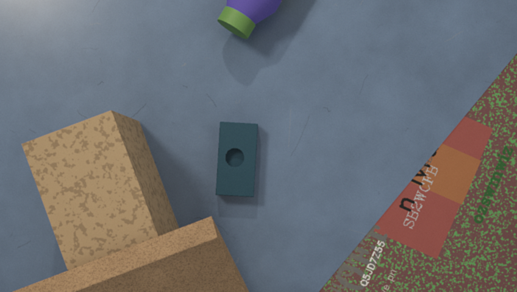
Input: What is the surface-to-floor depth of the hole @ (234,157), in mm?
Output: 7 mm
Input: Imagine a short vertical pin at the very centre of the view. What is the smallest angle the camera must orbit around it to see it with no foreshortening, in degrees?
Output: 88°
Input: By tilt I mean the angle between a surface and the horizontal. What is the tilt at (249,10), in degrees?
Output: 34°
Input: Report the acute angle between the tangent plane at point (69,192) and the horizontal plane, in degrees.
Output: 0°
